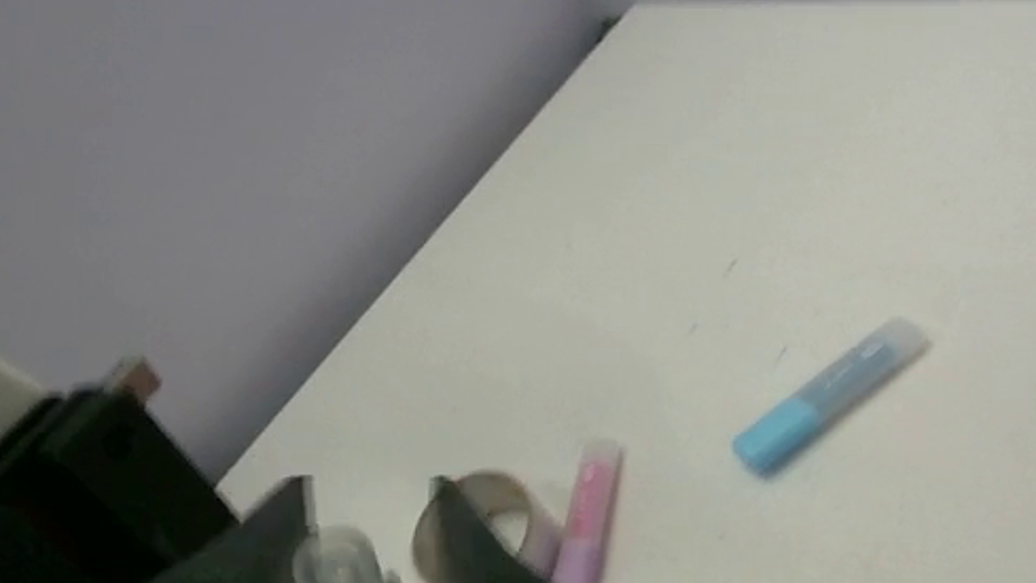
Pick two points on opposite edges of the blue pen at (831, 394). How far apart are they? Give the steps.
Actual span: about 12.1 cm
Edges: (743, 463), (918, 328)
Apparent span = sqrt((918 - 743)^2 + (463 - 328)^2) = 221 px
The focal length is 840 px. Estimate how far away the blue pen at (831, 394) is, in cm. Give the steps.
Depth = focal length * actual span / apparent span = 840 * 12.1 / 221 = 46.0 cm
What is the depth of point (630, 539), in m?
0.49
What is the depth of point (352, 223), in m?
0.79
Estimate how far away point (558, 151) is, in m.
0.75
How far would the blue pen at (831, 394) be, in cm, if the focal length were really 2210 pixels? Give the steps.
Depth = focal length * actual span / apparent span = 2210 * 12.1 / 221 = 121.0 cm
